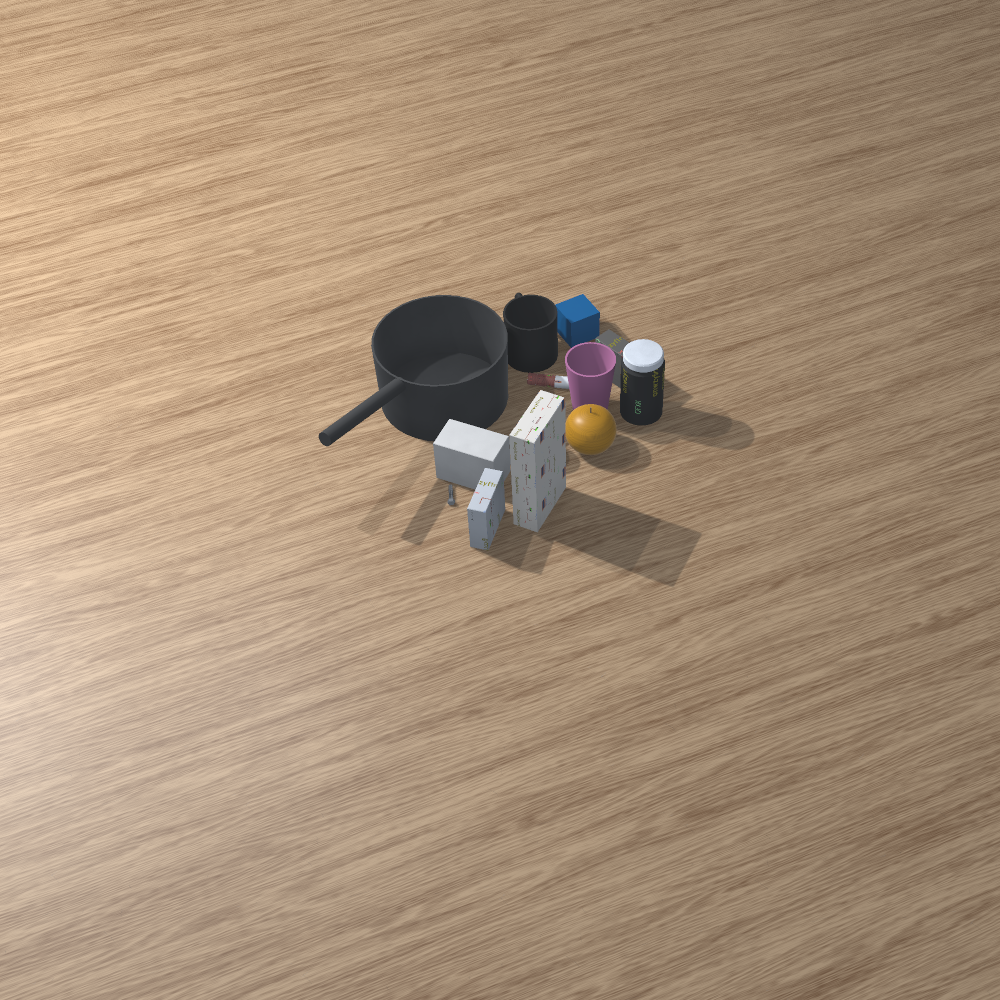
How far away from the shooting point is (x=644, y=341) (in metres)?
2.203

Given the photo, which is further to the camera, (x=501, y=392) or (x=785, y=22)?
(x=785, y=22)

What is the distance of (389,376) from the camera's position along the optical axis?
2194 millimetres

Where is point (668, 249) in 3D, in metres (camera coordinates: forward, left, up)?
(2.536, -0.280, 0.416)

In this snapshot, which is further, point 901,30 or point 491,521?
point 901,30

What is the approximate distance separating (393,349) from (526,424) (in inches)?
15.21

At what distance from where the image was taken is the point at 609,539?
2.115 meters

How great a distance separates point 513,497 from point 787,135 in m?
1.040

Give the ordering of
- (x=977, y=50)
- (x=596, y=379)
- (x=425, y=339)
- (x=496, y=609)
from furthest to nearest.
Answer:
(x=977, y=50) → (x=425, y=339) → (x=596, y=379) → (x=496, y=609)

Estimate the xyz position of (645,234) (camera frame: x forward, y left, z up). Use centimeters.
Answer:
(256.5, -24.4, 44.5)

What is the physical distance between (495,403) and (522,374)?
0.114 m

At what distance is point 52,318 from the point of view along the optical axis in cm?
247.9

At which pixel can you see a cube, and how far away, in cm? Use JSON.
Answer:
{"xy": [578, 320], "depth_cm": 234.8}

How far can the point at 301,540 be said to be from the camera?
7.009 feet

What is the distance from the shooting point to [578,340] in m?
2.378

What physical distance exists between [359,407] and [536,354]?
0.333 meters

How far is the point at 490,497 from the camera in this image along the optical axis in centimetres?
206.9

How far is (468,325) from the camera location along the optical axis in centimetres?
233.2
